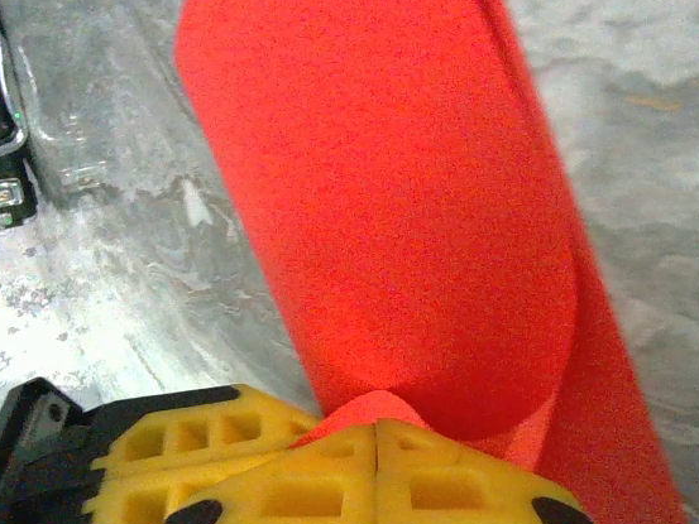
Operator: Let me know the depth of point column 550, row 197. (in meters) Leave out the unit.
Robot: 0.069
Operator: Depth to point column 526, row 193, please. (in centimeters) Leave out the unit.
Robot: 7.2
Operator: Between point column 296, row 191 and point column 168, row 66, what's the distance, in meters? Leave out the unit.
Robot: 0.073
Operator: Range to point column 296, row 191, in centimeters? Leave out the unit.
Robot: 12.0
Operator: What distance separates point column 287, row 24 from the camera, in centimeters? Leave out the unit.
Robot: 10.3
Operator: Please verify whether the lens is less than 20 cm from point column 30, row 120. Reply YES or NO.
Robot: NO
